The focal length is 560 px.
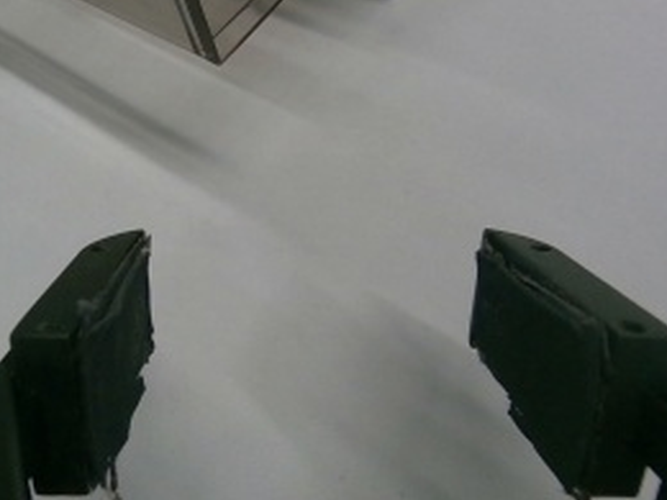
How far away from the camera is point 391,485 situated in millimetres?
115

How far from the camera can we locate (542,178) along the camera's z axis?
0.493 feet

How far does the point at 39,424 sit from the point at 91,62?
14.8 cm

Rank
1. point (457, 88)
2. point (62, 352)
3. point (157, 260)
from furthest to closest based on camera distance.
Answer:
point (457, 88) → point (157, 260) → point (62, 352)

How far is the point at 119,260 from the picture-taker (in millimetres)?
82

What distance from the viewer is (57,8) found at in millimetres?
193

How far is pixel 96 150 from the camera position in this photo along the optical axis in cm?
15.9

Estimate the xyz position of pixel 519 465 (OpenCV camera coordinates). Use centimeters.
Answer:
(3.6, 4.3, 11.7)

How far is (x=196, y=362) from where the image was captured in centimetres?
12.7

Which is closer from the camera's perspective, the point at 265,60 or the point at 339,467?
the point at 339,467

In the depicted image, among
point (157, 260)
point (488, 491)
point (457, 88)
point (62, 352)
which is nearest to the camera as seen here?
point (62, 352)

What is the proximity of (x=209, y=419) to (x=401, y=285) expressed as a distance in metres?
0.054

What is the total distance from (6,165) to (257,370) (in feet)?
0.333

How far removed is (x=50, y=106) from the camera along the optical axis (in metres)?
0.168

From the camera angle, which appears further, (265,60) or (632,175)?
(265,60)

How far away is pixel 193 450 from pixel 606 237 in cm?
10.8

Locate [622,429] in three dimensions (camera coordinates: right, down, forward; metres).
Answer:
(0.034, 0.022, 0.072)

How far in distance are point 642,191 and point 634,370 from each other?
9.3cm

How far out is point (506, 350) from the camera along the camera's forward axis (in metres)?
0.091

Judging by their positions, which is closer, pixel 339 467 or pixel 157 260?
pixel 339 467

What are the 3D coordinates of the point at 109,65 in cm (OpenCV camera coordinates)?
(-7.5, -6.2, 17.7)

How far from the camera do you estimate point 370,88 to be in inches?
6.59
